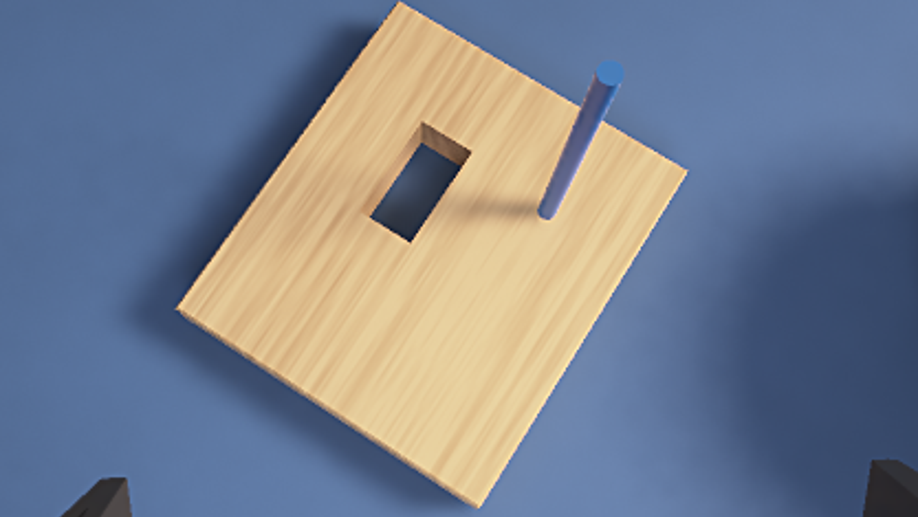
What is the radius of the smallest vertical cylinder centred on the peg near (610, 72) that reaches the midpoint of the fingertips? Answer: approx. 0.068 metres
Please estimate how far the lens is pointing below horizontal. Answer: approx. 74°
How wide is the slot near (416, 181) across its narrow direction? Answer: approx. 0.014 metres
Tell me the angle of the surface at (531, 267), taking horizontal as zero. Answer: approx. 0°
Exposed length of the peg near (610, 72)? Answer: approx. 0.067 metres
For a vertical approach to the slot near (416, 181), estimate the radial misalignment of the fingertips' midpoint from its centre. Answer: approx. 0.072 metres
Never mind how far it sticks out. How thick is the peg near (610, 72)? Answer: approx. 0.004 metres
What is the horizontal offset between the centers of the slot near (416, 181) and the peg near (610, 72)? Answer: approx. 0.030 metres
